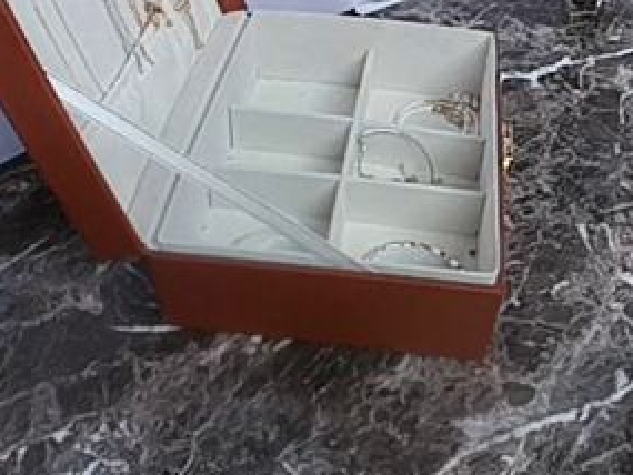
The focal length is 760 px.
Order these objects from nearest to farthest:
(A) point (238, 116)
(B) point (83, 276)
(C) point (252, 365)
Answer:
(C) point (252, 365) → (B) point (83, 276) → (A) point (238, 116)

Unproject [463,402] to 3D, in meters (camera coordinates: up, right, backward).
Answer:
(-0.083, 0.073, -0.371)

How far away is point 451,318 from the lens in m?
0.364

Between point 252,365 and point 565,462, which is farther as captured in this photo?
point 252,365

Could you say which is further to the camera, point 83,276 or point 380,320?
point 83,276

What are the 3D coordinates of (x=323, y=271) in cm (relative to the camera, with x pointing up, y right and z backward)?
(-1.6, 0.3, -35.7)

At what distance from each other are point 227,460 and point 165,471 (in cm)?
3.1

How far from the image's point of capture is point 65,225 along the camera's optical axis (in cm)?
45.9

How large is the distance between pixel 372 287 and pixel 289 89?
0.226 metres

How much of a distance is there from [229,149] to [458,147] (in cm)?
14.6

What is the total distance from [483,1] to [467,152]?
26.6 cm

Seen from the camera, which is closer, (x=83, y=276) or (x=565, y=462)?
(x=565, y=462)

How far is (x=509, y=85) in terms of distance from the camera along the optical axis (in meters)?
0.562

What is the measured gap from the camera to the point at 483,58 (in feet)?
1.648

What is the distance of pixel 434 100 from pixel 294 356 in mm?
231

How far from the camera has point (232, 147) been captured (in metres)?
0.496

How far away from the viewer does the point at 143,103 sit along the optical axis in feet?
1.305

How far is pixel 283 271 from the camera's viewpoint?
361 mm

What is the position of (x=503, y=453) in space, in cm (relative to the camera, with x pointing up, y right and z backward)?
(-10.4, 9.0, -35.0)

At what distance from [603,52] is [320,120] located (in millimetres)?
287

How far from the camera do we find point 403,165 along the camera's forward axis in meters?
0.468

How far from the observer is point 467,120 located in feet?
1.689

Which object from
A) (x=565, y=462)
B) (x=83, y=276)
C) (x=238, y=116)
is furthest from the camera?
(x=238, y=116)
